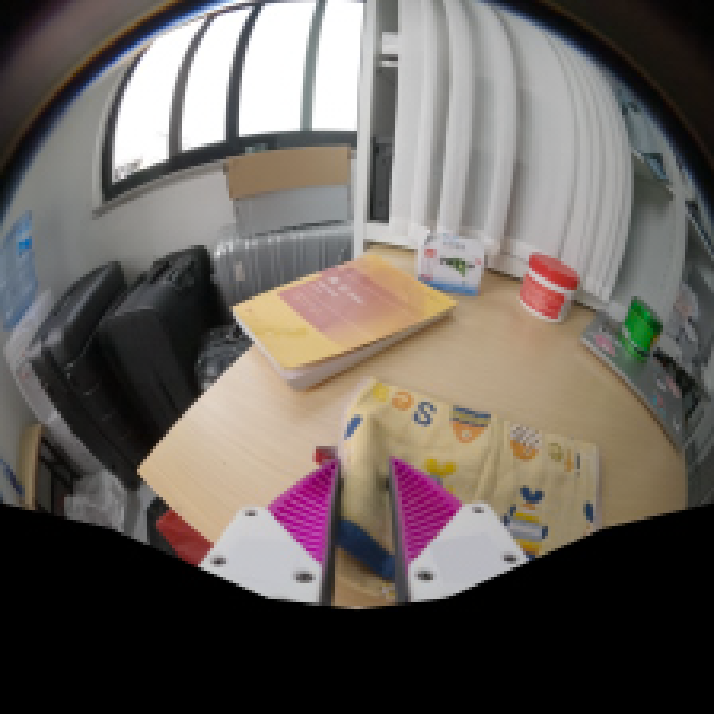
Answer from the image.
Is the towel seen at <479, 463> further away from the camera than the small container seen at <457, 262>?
no
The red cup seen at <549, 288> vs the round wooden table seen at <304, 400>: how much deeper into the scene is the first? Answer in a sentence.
The red cup seen at <549, 288> is farther from the camera than the round wooden table seen at <304, 400> by 0.098 meters.
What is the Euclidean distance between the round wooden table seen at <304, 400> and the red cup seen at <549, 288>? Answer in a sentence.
Taking depth into account, the round wooden table seen at <304, 400> and the red cup seen at <549, 288> are 0.385 meters apart.
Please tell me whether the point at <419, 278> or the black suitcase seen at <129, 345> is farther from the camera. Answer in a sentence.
Comparing how far the point at <419, 278> and the black suitcase seen at <129, 345> are from the camera, the farther is the black suitcase seen at <129, 345>.
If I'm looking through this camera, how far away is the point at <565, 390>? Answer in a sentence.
The point at <565, 390> has a depth from the camera of 0.261 meters.
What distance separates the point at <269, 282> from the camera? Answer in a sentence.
The depth of the point at <269, 282> is 0.746 meters.
